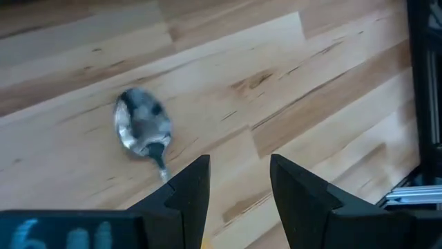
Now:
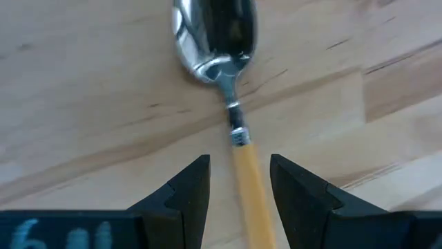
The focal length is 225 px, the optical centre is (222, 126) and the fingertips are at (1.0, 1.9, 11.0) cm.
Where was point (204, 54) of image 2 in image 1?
[139, 139]
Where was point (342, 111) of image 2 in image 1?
[241, 155]
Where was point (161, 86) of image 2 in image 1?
[113, 165]
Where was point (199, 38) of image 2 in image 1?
[134, 129]
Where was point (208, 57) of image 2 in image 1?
[142, 139]
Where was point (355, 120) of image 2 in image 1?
[250, 159]
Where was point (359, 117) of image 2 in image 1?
[253, 156]
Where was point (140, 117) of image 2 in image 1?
[102, 187]
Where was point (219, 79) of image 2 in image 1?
[153, 152]
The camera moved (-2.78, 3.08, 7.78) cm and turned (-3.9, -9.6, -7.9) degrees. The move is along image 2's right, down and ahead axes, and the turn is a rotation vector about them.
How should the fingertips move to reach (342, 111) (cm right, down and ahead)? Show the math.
Same point in image 1: (241, 155)
Lens distortion: small
Without the rotation = (241, 155) rotated by (3.9, 9.6, 7.9) degrees = (276, 145)
Parallax in x = 276 − 342 = -66 px
Pixels from centre = 276 − 222 = 54 px
Depth = (focal length × move right − pixels from centre × move ahead) ÷ parallax = (225 × (-2.78) − 54 × 7.78) ÷ (-66) = (-625.5 − 420.12) ÷ (-66) = -1045.62 ÷ (-66) = 15.8 cm
Right of the camera = (x − centre x) × depth ÷ focal length = (342 − 222) × 15.8 ÷ 225 = 8.4 cm
Down from the camera = (y − centre y) × depth ÷ focal length = (111 − 126) × 15.8 ÷ 225 = -1.1 cm
Offset = (right, down, depth) − fingertips = (8.4, -1.1, 15.8) − (1.0, 1.9, 11.0) = (7.4, -3.0, 4.8) cm
Is that point where the fingertips would close? no
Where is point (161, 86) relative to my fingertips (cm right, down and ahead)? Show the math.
Same point in image 1: (113, 165)
Lens distortion: small
Without the rotation = (113, 165) rotated by (3.9, 9.6, 7.9) degrees = (154, 136)
Parallax in y = 136 − 86 = 50 px
Pixels from centre = 136 − 126 = 10 px
Depth = (focal length × move down − pixels from centre × move ahead) ÷ parallax = (225 × 3.08 − 10 × 7.78) ÷ 50 = (693 − 77.8) ÷ 50 = 615.2 ÷ 50 = 12.3 cm
Right of the camera = (x − centre x) × depth ÷ focal length = (161 − 222) × 12.3 ÷ 225 = -3.3 cm
Down from the camera = (y − centre y) × depth ÷ focal length = (86 − 126) × 12.3 ÷ 225 = -2.2 cm
Offset = (right, down, depth) − fingertips = (-3.3, -2.2, 12.3) − (1.0, 1.9, 11.0) = (-4.3, -4.1, 1.3) cm
Is that point where the fingertips would close? no
